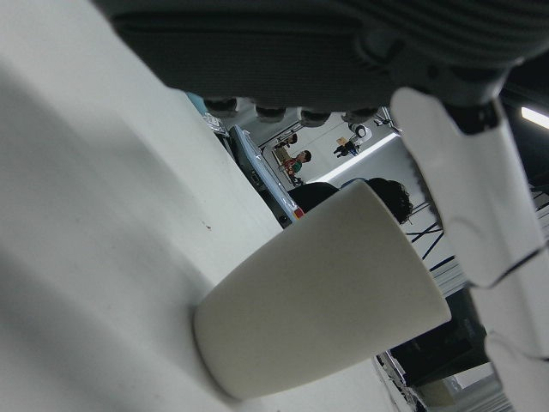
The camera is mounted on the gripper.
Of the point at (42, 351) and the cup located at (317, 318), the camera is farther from the cup located at (317, 318).
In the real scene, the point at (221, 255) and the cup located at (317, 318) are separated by 15.3 centimetres, point to point.
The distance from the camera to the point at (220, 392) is 18.3 centimetres.
